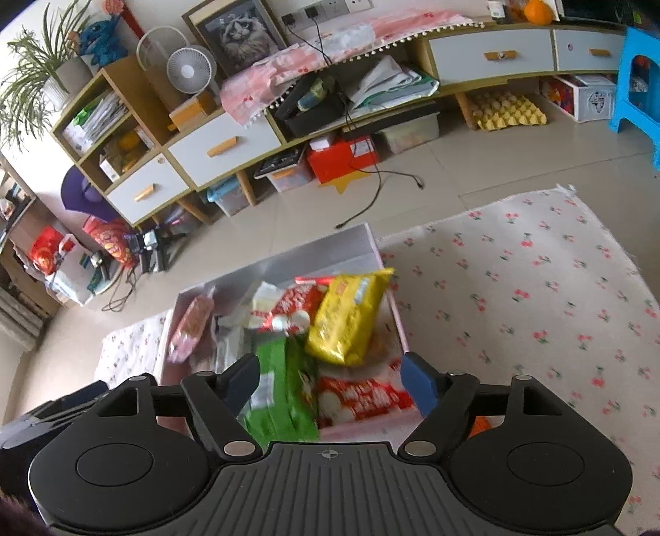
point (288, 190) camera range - 1.10 metres.
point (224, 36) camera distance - 0.78 metres.
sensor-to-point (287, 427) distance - 0.20 metres.
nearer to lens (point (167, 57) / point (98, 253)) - Point (167, 57).
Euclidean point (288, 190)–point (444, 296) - 0.94 metres.
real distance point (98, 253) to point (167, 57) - 1.09 metres.
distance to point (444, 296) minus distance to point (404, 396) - 0.06 metres.
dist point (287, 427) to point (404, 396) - 0.09 metres.
